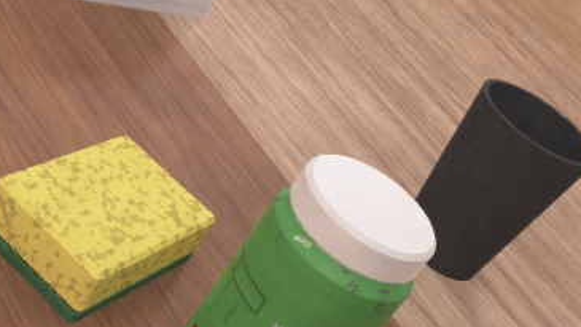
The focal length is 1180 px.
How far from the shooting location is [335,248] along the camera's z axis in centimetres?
41.8

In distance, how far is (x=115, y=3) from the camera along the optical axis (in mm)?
734

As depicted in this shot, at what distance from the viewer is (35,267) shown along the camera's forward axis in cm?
48.2

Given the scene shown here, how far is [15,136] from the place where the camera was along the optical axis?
0.563 m

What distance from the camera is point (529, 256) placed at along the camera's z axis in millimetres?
777

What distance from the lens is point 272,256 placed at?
430mm

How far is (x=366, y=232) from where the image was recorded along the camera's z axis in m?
0.418

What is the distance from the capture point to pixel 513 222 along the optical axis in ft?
2.197
